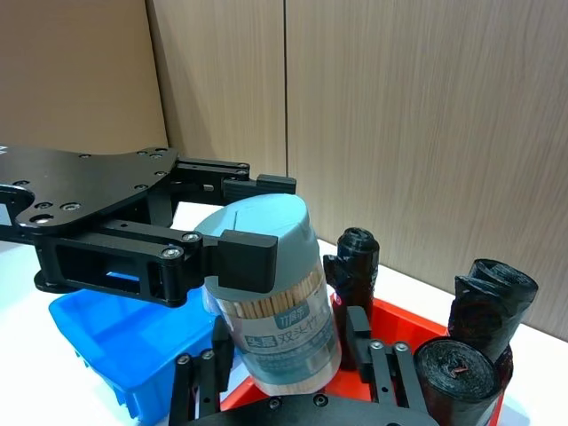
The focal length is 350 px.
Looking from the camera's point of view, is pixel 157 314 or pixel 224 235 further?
pixel 157 314

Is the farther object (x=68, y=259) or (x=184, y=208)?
(x=184, y=208)

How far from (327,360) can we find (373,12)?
45.4 cm

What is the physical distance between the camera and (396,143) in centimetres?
49.1

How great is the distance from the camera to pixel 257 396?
0.980 ft

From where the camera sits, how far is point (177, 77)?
794 mm

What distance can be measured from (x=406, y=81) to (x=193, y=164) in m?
0.38

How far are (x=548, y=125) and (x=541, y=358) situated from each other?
265 mm

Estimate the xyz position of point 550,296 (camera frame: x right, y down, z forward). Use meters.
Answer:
(0.325, 0.101, 0.420)

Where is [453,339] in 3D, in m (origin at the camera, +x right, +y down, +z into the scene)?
(0.105, 0.078, 0.214)

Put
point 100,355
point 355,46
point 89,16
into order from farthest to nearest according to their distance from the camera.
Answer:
point 89,16
point 355,46
point 100,355

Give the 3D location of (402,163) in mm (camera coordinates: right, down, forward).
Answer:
(170, -70, 495)

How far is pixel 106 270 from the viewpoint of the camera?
0.11 m

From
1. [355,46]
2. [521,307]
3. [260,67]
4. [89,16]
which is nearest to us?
[521,307]

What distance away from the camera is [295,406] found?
0.11 meters

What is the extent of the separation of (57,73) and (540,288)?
0.88 metres

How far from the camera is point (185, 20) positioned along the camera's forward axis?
0.71m

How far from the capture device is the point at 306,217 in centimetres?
15.1

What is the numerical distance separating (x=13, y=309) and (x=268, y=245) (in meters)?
0.55

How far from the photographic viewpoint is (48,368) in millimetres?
400

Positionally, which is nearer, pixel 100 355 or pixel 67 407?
pixel 100 355

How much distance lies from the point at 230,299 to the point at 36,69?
2.426 ft

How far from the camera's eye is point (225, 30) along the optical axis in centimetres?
64.1
